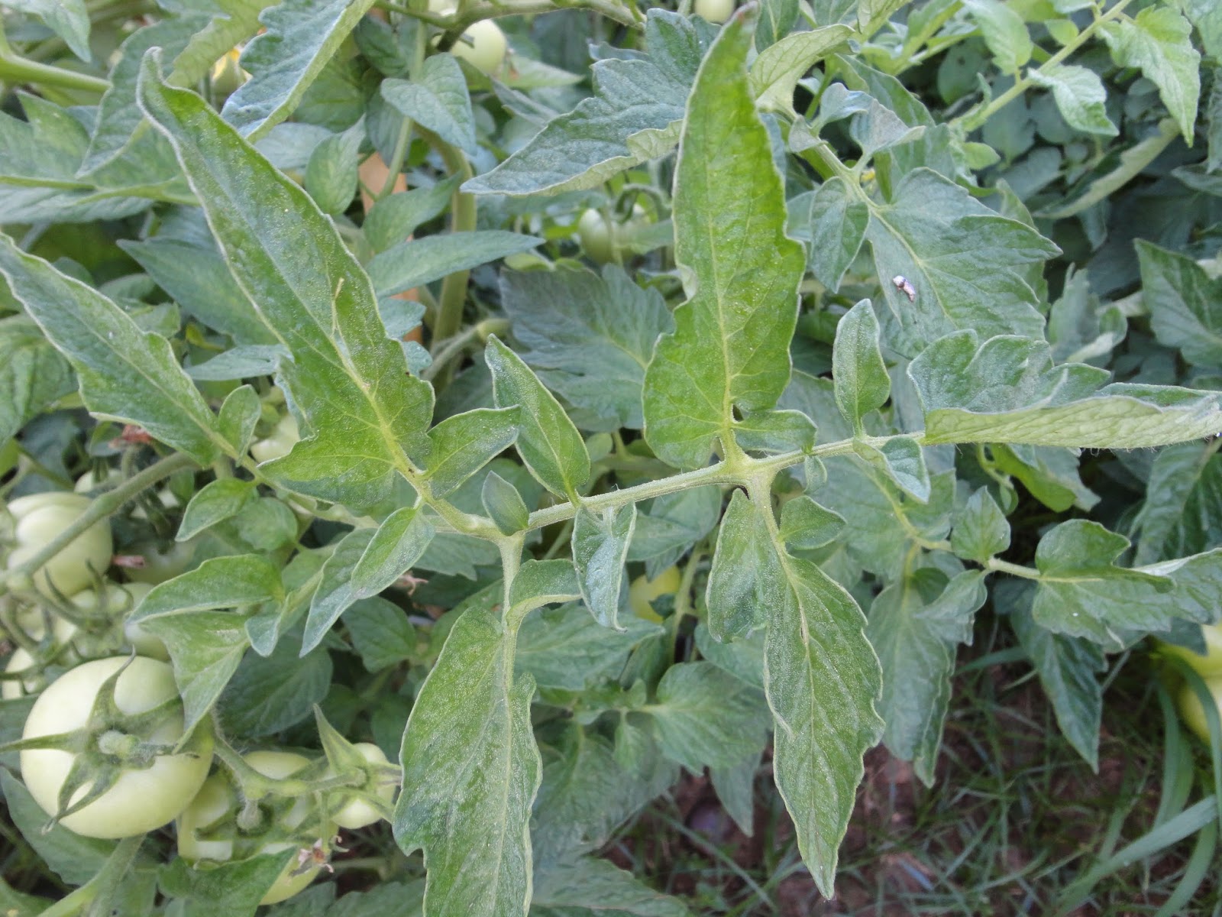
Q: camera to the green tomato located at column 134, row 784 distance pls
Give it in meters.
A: 0.357 m.
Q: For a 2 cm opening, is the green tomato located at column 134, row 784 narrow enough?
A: No.
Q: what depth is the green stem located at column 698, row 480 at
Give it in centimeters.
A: 31.4 cm.
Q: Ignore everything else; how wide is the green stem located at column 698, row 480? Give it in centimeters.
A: 0.4 cm.
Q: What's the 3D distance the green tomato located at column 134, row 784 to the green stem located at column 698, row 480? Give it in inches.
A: 7.3 in.
